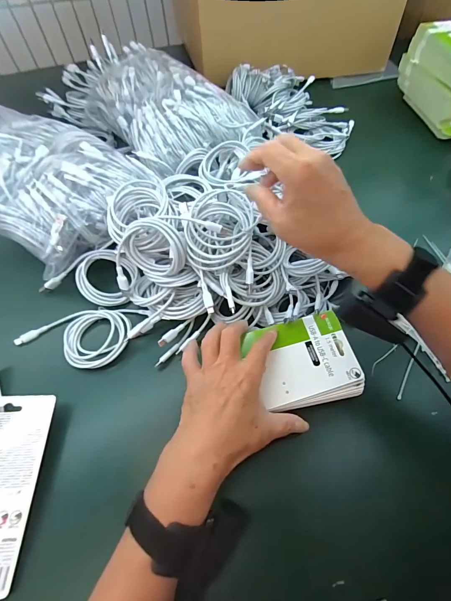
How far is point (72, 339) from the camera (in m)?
0.447
